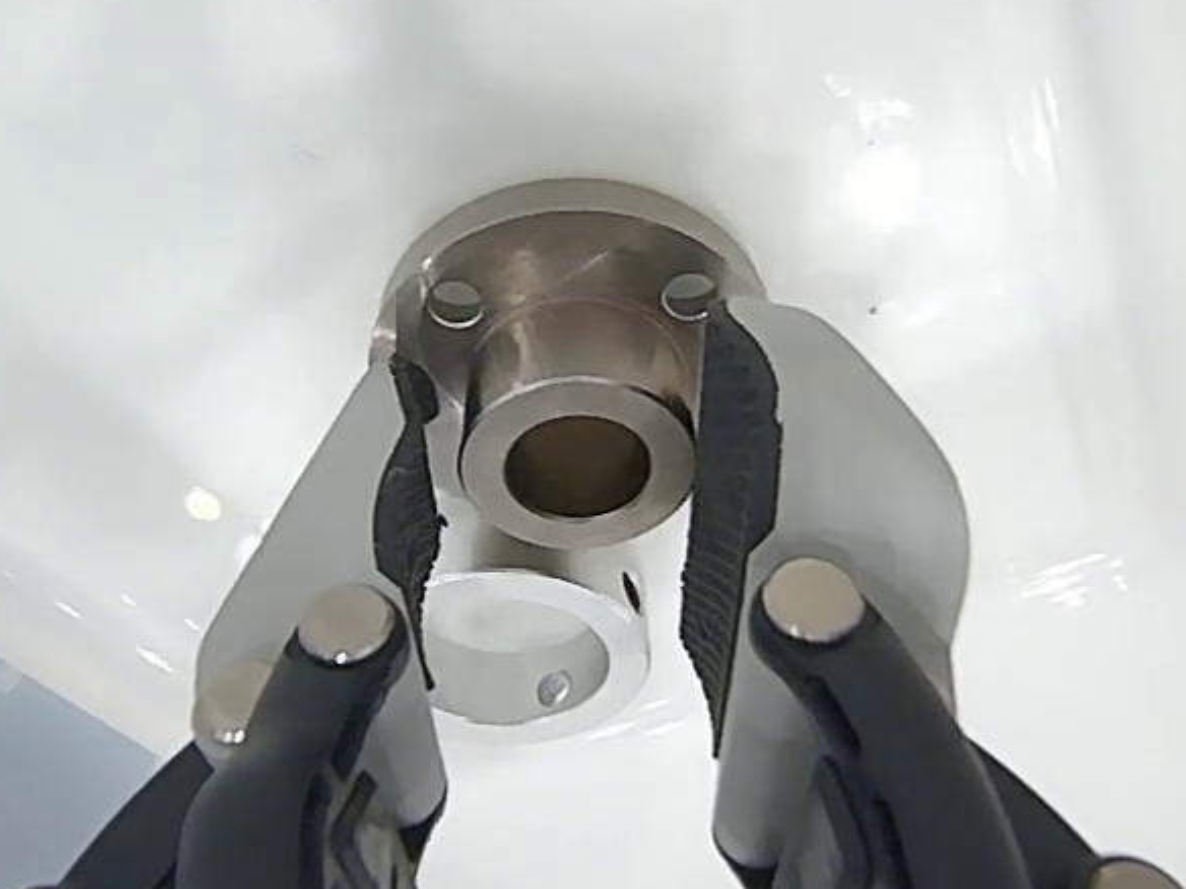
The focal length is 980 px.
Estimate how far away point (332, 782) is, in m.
0.076
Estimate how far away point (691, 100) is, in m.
0.117
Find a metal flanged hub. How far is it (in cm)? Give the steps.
Position in the image: (549, 309)
Edges: (490, 519), (613, 184)
Apparent size = √((613 - 490)² + (519 - 184)²) = 357 px
True size ≈ 4.6 cm
Distance = focal length · true size / apparent size = 980 · 4.6 / 357 = 12.6 cm
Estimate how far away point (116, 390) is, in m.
0.143
